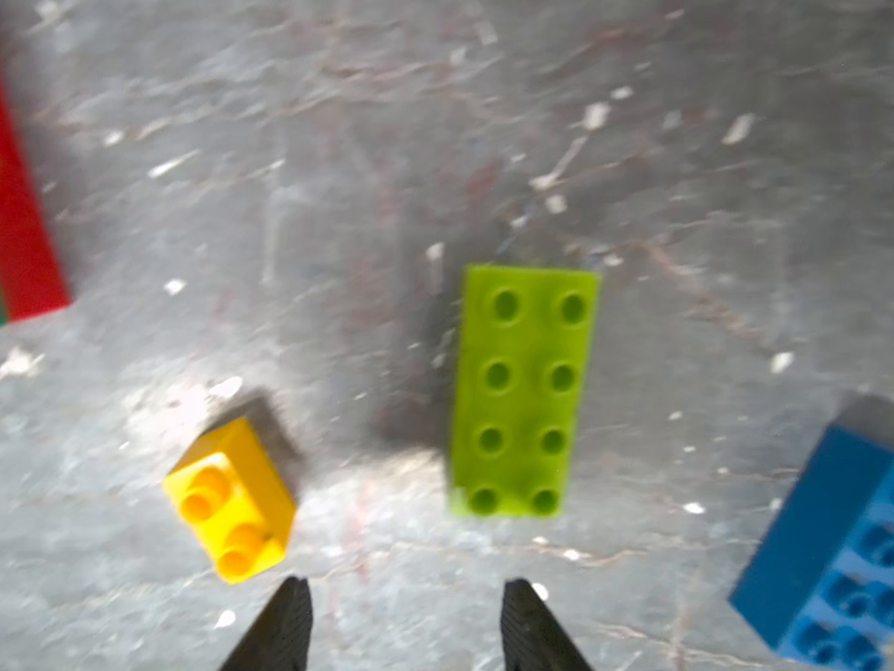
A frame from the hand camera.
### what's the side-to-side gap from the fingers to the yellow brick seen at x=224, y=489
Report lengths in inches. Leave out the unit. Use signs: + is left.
1.8

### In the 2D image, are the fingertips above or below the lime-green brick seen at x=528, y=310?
below

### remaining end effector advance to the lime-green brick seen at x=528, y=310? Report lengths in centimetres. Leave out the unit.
3.5

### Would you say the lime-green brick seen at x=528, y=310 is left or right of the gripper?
right

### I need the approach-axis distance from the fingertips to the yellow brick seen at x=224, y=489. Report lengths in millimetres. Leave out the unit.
16

